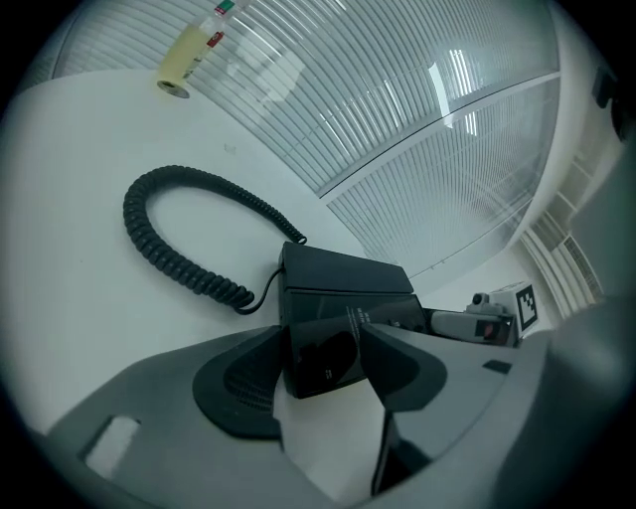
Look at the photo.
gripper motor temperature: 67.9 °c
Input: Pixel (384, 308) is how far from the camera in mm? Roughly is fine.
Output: ~117 millimeters.
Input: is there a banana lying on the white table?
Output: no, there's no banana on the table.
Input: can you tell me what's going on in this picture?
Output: a gripper is reaching toward a black device on a white table, with a coiled black cord and a bottle nearby and a ribbed, see-through panel behind.
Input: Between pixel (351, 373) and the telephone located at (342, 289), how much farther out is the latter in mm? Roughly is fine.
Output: ~31 millimeters.
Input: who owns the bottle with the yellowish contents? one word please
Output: unknown
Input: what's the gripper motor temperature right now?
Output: it's 67.9 °c
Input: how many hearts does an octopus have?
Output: an octopus has three hearts.
